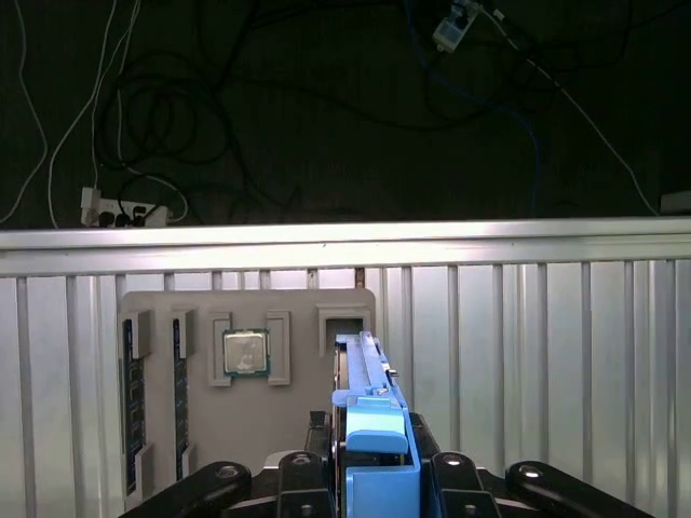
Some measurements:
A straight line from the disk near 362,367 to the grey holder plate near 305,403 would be 18.7 centimetres long.
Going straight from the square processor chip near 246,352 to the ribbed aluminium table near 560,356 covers 26.9 centimetres.
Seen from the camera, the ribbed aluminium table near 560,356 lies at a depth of 37.1 centimetres.
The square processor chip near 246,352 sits 33.7 centimetres from the camera.
